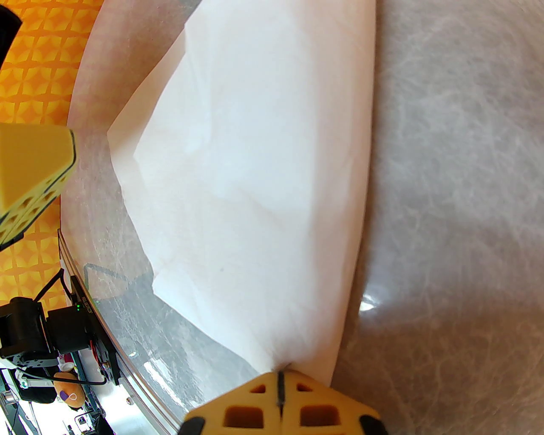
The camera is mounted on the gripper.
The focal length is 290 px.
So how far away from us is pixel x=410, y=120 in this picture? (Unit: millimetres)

That's 61 mm.

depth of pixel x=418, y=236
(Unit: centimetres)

I'd estimate 6.3 cm.

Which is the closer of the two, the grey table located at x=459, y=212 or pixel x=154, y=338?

The grey table located at x=459, y=212, by the look of it.

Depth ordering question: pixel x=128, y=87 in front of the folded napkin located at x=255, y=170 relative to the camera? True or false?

False.

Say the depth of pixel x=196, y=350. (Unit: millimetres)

133 mm.

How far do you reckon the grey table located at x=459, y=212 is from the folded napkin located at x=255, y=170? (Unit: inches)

2.3 in or so.

